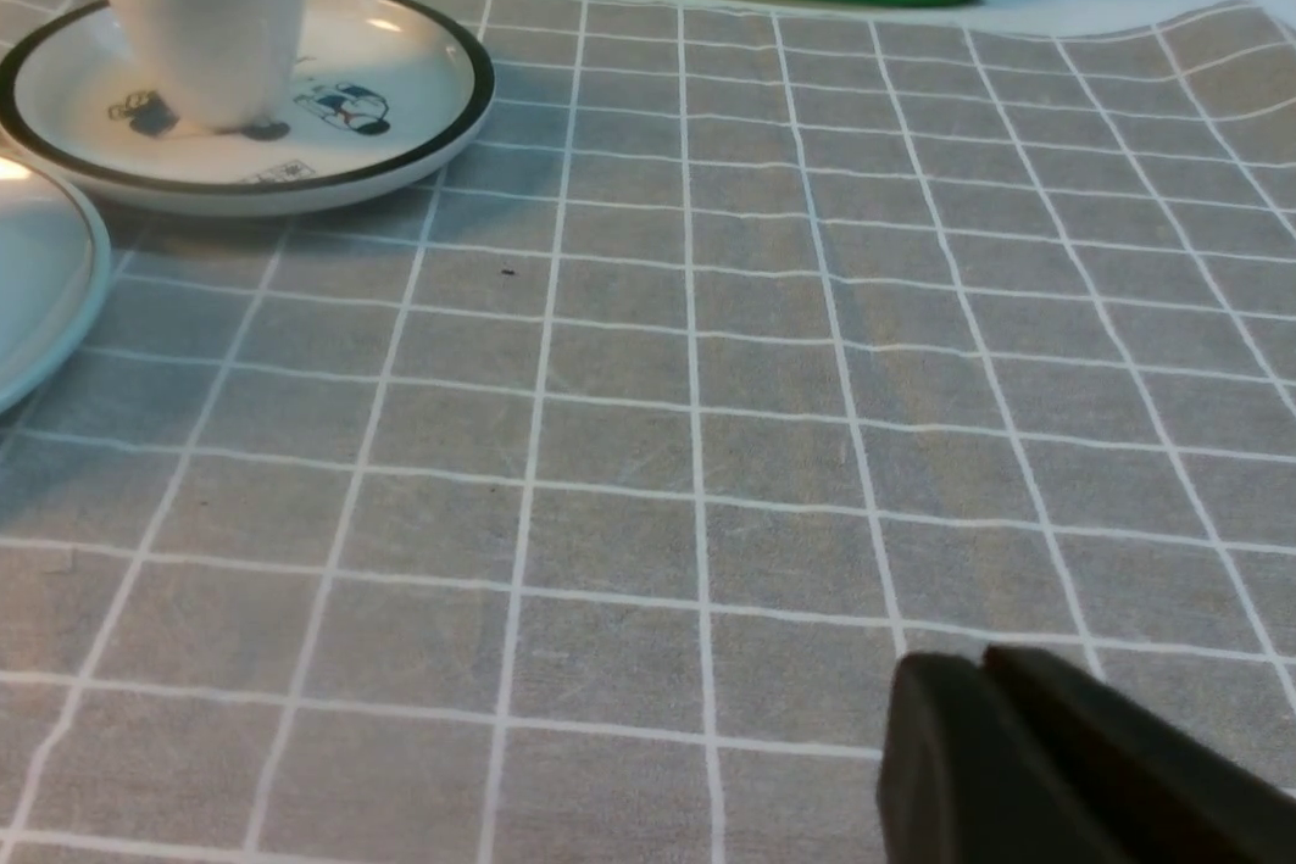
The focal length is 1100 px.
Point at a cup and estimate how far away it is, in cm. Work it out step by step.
Position in the image: (212, 37)
Endpoints: (135, 59), (296, 59)
Size in pixels = 296 - 135 = 161 px
Actual size ≈ 5.9 cm
Depth = focal length × actual size / size in pixels = 1100 × 5.9 / 161 = 40.3 cm
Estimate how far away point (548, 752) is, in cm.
25.3
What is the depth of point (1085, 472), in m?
0.337
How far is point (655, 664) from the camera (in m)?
0.274
